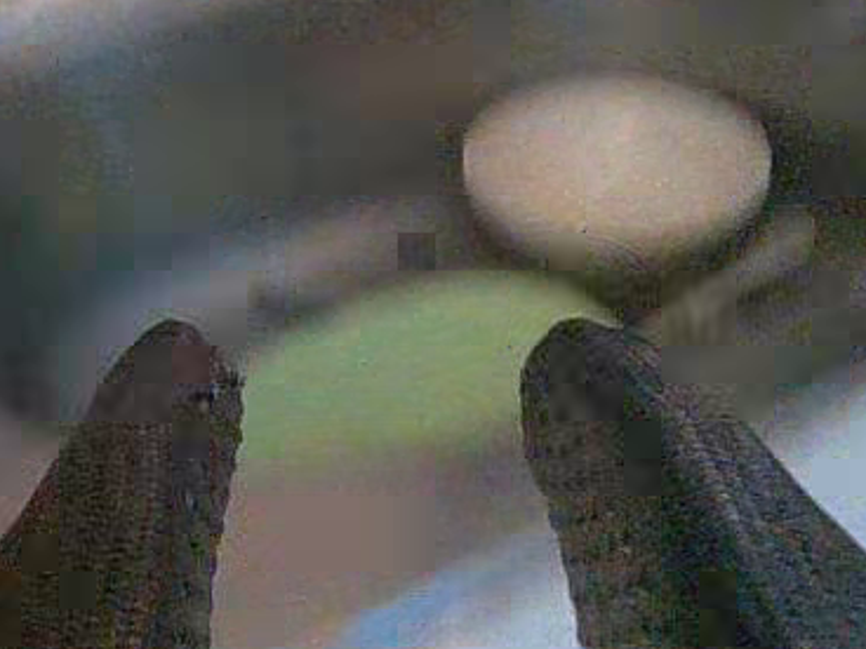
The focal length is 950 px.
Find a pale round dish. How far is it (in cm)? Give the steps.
Pixel: (617, 165)
Endpoints: (464, 175), (770, 175)
Span in pixels = 770 - 464 = 306 px
Physical span ≈ 16.7 cm
Depth = focal length · physical span / span in pixels = 950 · 16.7 / 306 = 51.8 cm
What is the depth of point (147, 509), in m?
0.07
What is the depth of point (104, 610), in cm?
6.4
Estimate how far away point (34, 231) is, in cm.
46.9
